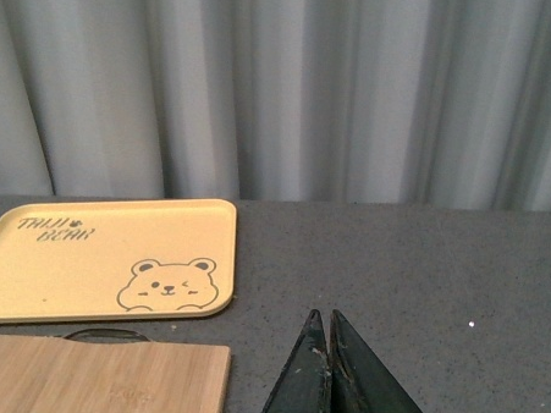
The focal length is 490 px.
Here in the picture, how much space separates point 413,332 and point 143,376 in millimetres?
256

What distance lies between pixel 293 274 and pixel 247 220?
14.3 centimetres

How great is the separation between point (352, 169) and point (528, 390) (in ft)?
1.264

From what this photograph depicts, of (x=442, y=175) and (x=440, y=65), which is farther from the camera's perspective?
(x=442, y=175)

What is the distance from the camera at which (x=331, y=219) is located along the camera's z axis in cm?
67.4

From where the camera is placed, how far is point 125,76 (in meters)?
0.620

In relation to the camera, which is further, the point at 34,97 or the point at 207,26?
the point at 34,97

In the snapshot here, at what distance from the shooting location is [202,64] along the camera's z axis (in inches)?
24.15

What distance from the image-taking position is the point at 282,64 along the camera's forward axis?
24.86 inches

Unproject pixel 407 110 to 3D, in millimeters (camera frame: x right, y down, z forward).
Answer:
(172, -125, 638)

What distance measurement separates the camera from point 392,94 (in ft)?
2.091

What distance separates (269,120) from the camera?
679 millimetres

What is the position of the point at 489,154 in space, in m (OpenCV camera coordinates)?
(0.290, -0.070, 0.660)

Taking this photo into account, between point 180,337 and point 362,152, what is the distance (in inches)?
14.73

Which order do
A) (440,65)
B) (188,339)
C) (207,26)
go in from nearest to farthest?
1. (188,339)
2. (207,26)
3. (440,65)

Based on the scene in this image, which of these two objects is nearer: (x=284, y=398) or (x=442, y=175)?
(x=284, y=398)

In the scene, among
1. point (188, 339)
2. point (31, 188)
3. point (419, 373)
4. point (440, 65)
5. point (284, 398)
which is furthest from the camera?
point (31, 188)

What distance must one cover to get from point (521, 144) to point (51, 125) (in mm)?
650

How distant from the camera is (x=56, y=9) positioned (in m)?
0.575

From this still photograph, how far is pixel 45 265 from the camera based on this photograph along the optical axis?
1.880 ft

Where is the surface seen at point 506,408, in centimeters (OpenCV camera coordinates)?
(19.0, 16.6, 39.6)

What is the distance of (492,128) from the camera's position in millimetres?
642

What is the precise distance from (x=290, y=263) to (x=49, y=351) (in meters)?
0.272
